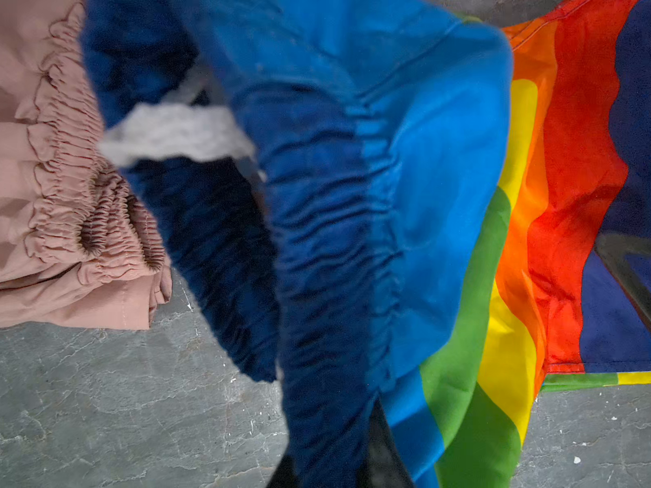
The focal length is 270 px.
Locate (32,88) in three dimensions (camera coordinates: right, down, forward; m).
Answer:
(-0.160, -0.080, 0.156)

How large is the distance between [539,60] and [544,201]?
0.311 ft

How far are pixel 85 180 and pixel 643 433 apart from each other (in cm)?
54.0

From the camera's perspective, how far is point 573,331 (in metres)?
0.210

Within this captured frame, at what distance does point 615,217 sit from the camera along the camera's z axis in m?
0.196

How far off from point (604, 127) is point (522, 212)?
90mm

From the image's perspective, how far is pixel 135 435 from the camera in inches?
9.55

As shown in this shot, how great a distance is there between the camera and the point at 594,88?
192 mm

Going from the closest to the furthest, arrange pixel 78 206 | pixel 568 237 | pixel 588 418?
pixel 78 206
pixel 568 237
pixel 588 418

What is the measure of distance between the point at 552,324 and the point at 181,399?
0.312 metres

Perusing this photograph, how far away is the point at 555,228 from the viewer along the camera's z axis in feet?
0.678

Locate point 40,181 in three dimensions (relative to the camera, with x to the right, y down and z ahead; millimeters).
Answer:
(-170, -35, 173)

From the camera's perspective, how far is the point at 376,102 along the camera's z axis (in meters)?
0.066

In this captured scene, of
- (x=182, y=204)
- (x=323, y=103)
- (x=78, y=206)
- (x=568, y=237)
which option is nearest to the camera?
(x=323, y=103)

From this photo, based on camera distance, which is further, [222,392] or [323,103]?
[222,392]

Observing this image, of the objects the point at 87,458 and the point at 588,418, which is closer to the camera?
the point at 87,458

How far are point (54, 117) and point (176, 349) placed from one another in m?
0.168

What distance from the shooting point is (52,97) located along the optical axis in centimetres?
15.7

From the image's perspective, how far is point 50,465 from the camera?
0.792 ft

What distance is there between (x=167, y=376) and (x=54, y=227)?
0.134m

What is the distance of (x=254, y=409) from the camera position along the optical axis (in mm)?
246

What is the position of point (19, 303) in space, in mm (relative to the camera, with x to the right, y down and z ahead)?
(-192, 35, 187)

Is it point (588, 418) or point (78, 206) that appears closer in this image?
point (78, 206)
